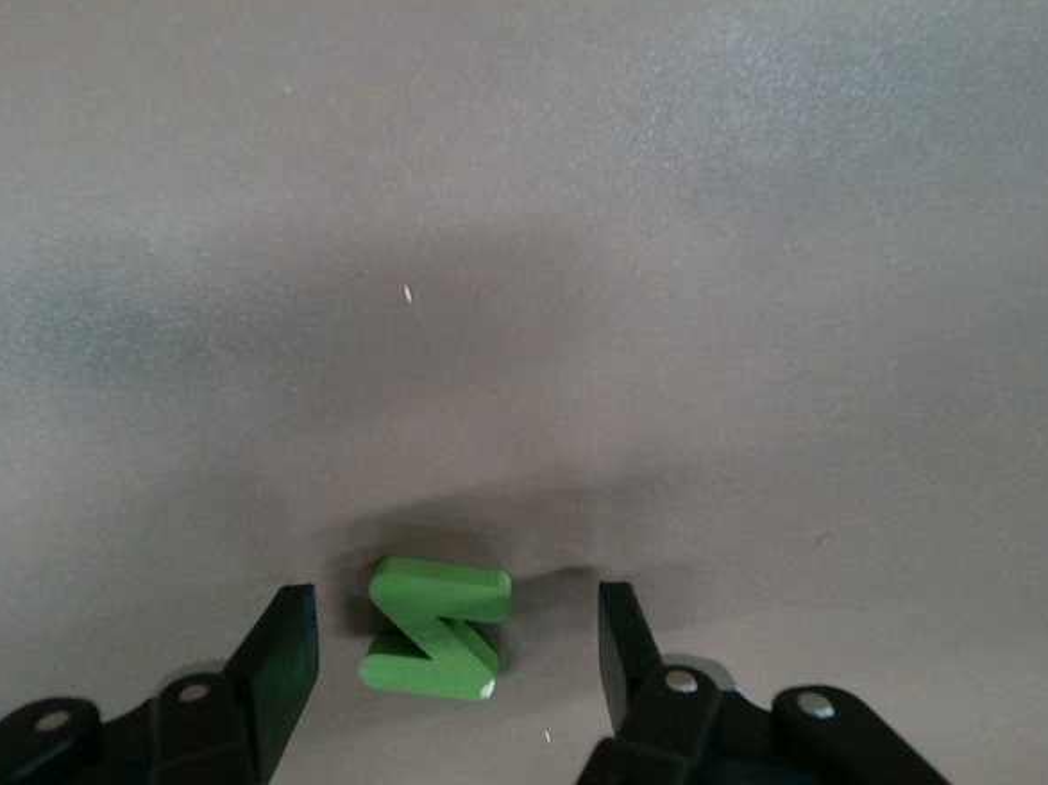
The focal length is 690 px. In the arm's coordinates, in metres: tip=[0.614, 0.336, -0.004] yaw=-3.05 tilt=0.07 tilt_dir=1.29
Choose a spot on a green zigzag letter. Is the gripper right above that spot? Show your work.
Green zigzag letter: at (433, 630)
Where the gripper would land: (455, 610)
Offset right in the picture: about -0.004 m
Offset up in the picture: about -0.001 m
Picture right, in the arm's axes = (cos(yaw), sin(yaw)) = (cos(-3.05), sin(-3.05)) = (-0.996, -0.091)
Picture up, in the arm's axes = (-sin(yaw), cos(yaw)) = (0.091, -0.996)
Move = offset right * picture right + offset up * picture up = -0.004 * (-0.996, -0.091) + (-0.001) * (0.091, -0.996) = (0.004, 0.001) m
Target = tip + move = (0.614, 0.336) + (0.004, 0.001) = (0.618, 0.337) m
Distance to move = sqrt(0.004^2 + 0.001^2) = 0.004 m
Lined up (within 0.02 m)? 0.004 < 0.02, so yes
